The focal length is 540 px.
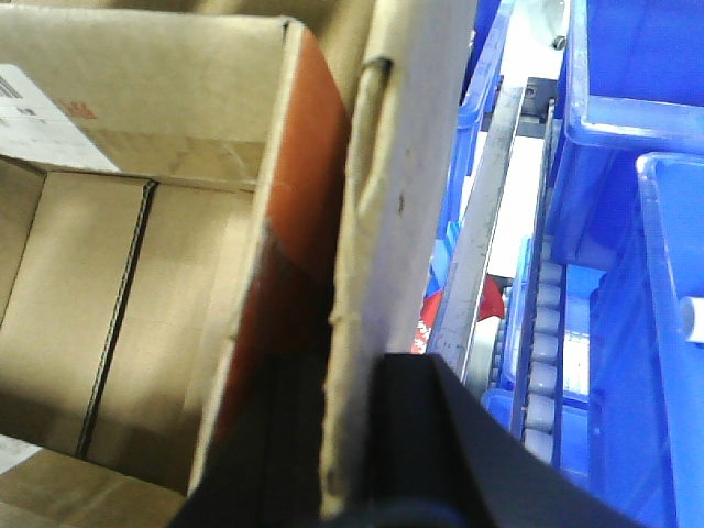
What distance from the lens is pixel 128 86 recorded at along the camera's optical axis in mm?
187

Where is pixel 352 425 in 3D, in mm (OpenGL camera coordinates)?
(0, -27, -81)

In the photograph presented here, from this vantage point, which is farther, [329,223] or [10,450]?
[10,450]

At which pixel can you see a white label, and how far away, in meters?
(45, 98), 0.203 meters

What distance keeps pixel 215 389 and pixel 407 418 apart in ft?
0.11

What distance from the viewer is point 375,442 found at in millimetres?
84

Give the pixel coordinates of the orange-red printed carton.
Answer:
(314,187)

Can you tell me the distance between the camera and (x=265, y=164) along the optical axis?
0.11 metres

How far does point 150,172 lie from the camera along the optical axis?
0.28 meters

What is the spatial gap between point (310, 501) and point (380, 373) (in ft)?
0.10

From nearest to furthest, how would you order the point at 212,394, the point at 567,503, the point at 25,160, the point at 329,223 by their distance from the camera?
the point at 567,503
the point at 212,394
the point at 329,223
the point at 25,160

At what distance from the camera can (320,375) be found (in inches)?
3.56

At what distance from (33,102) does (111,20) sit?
7.6 centimetres

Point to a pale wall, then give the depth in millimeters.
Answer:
(403, 165), 105 millimeters

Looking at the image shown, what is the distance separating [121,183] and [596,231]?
43.6 centimetres

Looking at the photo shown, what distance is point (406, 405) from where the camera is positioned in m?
0.09

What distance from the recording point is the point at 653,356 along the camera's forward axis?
30.6 centimetres

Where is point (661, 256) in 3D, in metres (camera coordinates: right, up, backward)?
(0.200, -0.009, -0.349)

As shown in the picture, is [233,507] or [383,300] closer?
[233,507]

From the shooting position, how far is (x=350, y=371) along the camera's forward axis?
8.1cm
